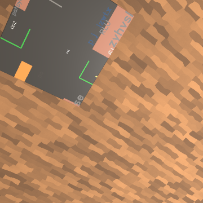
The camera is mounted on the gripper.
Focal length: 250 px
Q1. From where this photo was taken, how far away is the box at pixel (x=60, y=44)? Answer in inches.
A1. 13.5 inches

Q2. What is the depth value of the spot at (x=106, y=56)? Answer in inches.
A2. 14.2 inches

Q3. Please report the distance between the lens and the spot at (x=173, y=7). Answer in inches.
A3. 14.7 inches

Q4. Could you estimate how far the spot at (x=71, y=92) is from the camera? Answer in inches.
A4. 14.8 inches

Q5. Camera-to-spot at (x=6, y=133) range? Answer in inches.
A5. 16.6 inches

Q6. How far away from the viewer does the spot at (x=111, y=56) sit? Answer in inches.
A6. 15.4 inches

Q7. What's the camera's distance to the spot at (x=148, y=95)? Answer in inches.
A7. 17.0 inches

Q8. is the camera less than 28 inches away from the spot at (x=28, y=21)
Write 1 for yes and 0 for no.
A8. 1

